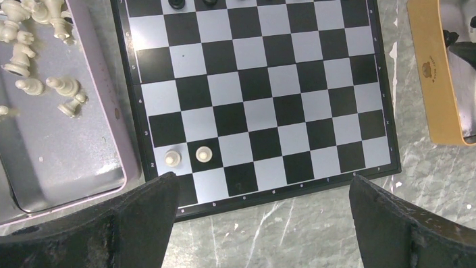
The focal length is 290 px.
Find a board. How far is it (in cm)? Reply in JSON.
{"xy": [259, 82], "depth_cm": 30.7}
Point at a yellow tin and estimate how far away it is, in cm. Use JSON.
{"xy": [429, 82], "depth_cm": 35.1}
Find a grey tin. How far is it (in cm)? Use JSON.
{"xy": [118, 150], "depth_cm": 25.0}
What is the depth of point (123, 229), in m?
0.095
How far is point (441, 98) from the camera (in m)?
0.337
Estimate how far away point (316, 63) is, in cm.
32.0
